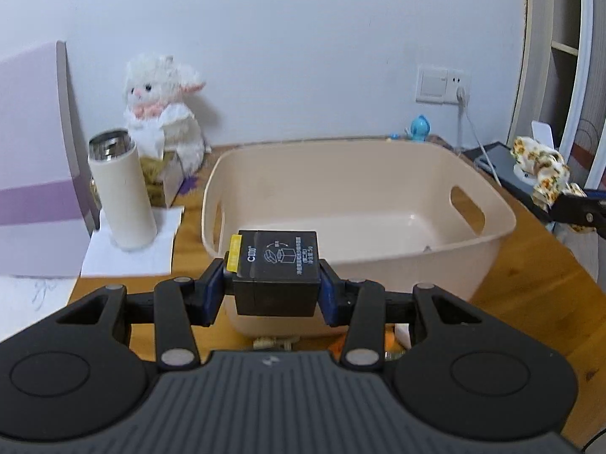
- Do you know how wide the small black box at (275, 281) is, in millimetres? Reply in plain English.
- The small black box at (275, 281) has a width of 35 millimetres.
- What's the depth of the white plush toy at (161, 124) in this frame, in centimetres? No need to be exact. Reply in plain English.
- Looking through the camera, the white plush toy at (161, 124) is about 50 centimetres away.
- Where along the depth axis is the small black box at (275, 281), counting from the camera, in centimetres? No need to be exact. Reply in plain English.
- Looking through the camera, the small black box at (275, 281) is about 13 centimetres away.
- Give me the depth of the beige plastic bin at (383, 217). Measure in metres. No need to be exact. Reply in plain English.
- The range from the camera to the beige plastic bin at (383, 217) is 0.43 metres.
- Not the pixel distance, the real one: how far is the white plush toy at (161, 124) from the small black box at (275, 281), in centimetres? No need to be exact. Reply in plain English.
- The real-world distance between the white plush toy at (161, 124) and the small black box at (275, 281) is approximately 44 centimetres.
